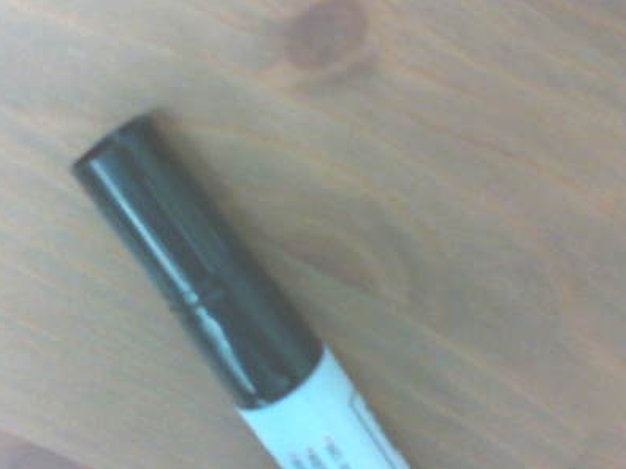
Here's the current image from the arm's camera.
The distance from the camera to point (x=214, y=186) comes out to 13.3 centimetres.
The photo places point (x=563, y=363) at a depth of 14.8 centimetres.
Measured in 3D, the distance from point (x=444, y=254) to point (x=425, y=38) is 3.1 centimetres.
